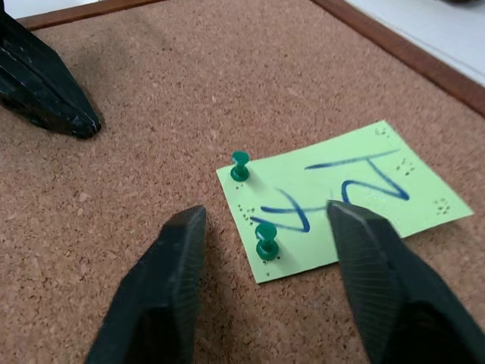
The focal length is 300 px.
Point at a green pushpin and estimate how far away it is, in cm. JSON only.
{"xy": [267, 248], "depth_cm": 9.9}
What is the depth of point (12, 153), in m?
0.13
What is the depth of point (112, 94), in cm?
15.6
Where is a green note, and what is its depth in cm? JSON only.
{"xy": [366, 167], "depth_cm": 12.0}
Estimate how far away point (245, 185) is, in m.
0.12
